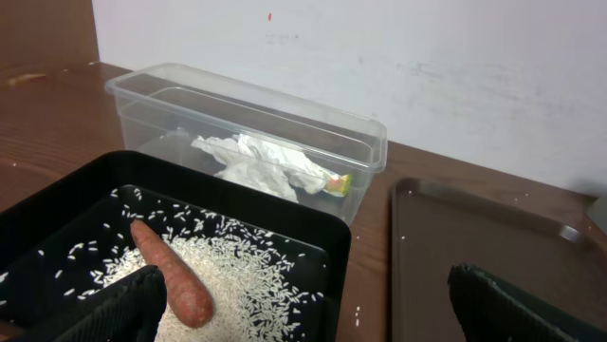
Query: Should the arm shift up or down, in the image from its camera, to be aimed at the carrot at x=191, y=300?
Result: down
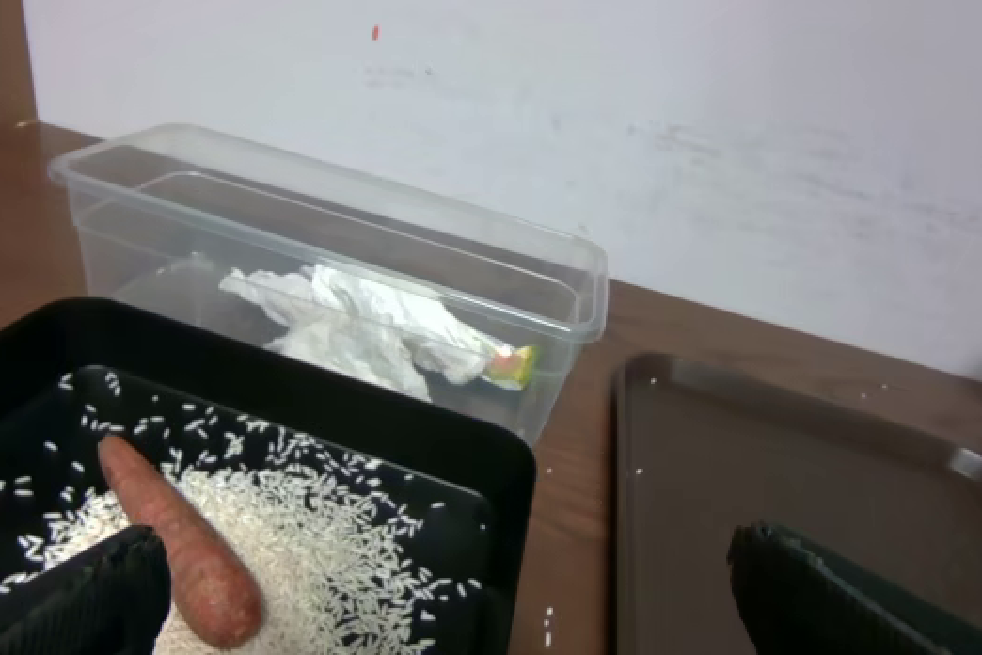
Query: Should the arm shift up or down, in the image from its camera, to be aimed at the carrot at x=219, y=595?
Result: down
